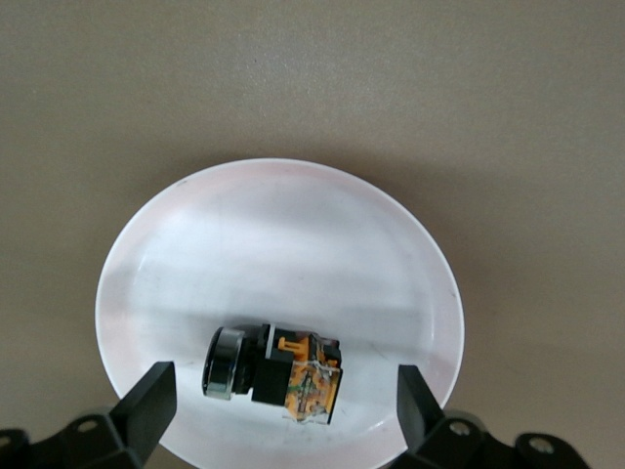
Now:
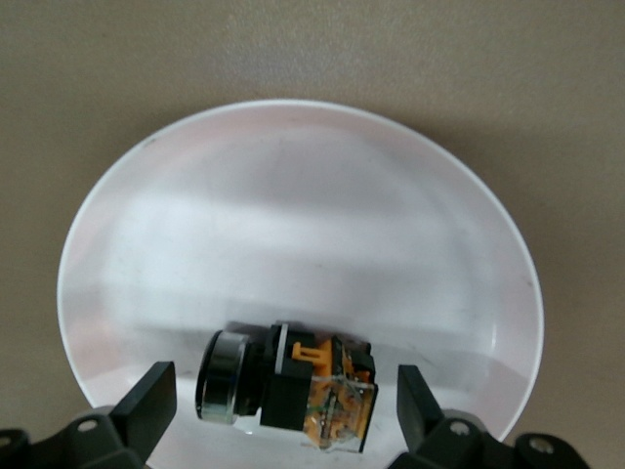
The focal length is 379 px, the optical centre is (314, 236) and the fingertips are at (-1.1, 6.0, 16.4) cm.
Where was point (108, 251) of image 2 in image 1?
[137, 262]
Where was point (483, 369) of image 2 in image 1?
[424, 362]
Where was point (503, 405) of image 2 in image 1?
[438, 389]
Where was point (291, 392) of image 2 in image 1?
[277, 374]
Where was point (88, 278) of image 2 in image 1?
[119, 283]
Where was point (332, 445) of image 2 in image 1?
[306, 417]
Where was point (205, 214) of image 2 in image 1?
[215, 236]
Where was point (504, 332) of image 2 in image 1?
[438, 333]
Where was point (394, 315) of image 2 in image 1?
[356, 317]
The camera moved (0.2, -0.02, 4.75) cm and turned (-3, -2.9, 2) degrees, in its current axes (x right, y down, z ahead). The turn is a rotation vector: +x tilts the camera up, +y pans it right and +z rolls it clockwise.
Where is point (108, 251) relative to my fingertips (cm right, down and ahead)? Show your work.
Same point in image 1: (137, 262)
Lens distortion: small
Without the rotation = (137, 262) rotated by (3, 2.9, -2) degrees = (161, 247)
Disparity in x = 161 - 108 = 53 px
Pixels from centre = 161 - 314 = -153 px
Depth = (focal length * move right - pixels from centre * move ahead) / disparity = (379 * 0.2 - (-153) * 4.75) / 53 = (75.8 - (-726.75)) / 53 = 802.55 / 53 = 15.1 cm
Right of the camera = (x - centre x) * depth / focal length = (108 - 314) * 15.1 / 379 = -8.2 cm
Down from the camera = (y - centre y) * depth / focal length = (251 - 236) * 15.1 / 379 = 0.6 cm
From the fingertips = (right, down, depth) - fingertips = (-8.2, 0.6, 15.1) - (-1.1, 6.0, 16.4) = (-7.1, -5.4, -1.3) cm
Would closing now pinch that exact spot? no
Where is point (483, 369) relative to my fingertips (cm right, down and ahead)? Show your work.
Same point in image 1: (424, 362)
Lens distortion: small
Without the rotation = (424, 362) rotated by (3, 2.9, -2) degrees = (447, 338)
Disparity in x = 447 - 483 = -36 px
Pixels from centre = 447 - 314 = 133 px
Depth = (focal length * move right - pixels from centre * move ahead) / disparity = (379 * 0.2 - 133 * 4.75) / (-36) = (75.8 - 631.75) / (-36) = -555.95 / (-36) = 15.4 cm
Right of the camera = (x - centre x) * depth / focal length = (483 - 314) * 15.4 / 379 = 6.9 cm
Down from the camera = (y - centre y) * depth / focal length = (369 - 236) * 15.4 / 379 = 5.4 cm
From the fingertips = (right, down, depth) - fingertips = (6.9, 5.4, 15.4) - (-1.1, 6.0, 16.4) = (8.0, -0.6, -1.0) cm
Would closing now pinch that exact spot? no
